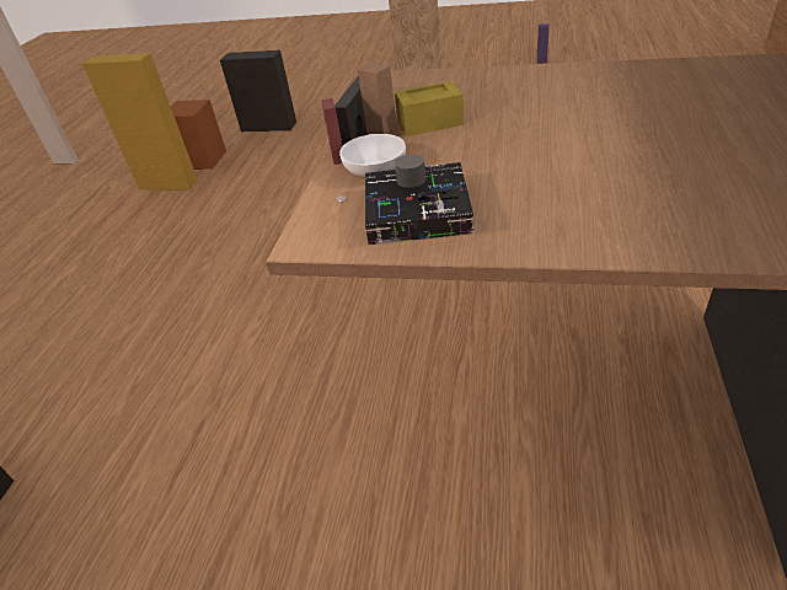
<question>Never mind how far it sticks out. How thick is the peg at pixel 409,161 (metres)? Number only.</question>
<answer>0.052</answer>
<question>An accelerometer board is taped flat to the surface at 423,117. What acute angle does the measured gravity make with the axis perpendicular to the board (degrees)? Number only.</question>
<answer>90</answer>
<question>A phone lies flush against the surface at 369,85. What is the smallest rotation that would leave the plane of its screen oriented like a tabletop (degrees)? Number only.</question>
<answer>90</answer>
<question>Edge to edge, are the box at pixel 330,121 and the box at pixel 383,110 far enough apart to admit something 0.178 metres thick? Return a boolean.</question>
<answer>False</answer>
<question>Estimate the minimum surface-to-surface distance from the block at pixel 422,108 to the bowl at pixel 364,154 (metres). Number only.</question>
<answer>0.085</answer>
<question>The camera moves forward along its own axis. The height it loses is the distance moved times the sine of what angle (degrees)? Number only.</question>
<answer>41</answer>
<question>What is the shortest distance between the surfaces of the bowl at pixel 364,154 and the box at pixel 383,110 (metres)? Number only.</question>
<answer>0.071</answer>
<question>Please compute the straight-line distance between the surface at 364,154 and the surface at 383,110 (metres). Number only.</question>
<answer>0.114</answer>
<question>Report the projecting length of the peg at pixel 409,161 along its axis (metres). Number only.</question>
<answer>0.037</answer>
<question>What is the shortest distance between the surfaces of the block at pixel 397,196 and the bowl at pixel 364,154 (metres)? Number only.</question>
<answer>0.013</answer>
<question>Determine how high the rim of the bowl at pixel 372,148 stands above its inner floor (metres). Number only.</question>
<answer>0.038</answer>
